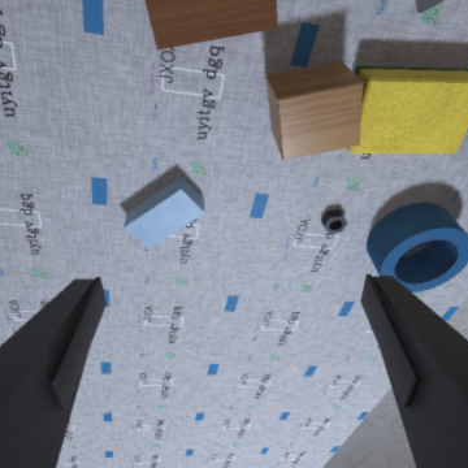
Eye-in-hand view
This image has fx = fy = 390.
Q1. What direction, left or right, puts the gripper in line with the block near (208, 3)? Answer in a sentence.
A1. From the hand's current position, the block near (208, 3) is to the left.

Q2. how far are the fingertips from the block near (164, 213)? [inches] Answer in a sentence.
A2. The distance from the fingertips to the block near (164, 213) is 13.0 inches.

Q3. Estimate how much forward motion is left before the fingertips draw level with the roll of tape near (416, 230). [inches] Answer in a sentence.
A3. The along-axis distance from the fingertips to the roll of tape near (416, 230) works out to 11.7 inches.

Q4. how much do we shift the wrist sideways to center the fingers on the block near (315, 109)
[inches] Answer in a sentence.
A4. The sideways correction needed to align the end effector with the block near (315, 109) is 2.8 inches to the right.

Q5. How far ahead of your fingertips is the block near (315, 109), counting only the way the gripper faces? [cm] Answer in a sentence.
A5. For the fingertips to be even with the block near (315, 109), the arm must advance 24.8 centimetres.

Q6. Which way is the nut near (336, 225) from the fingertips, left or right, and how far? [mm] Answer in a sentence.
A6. For the fingers to line up with the nut near (336, 225), the hand should shift 130 millimetres to the right.

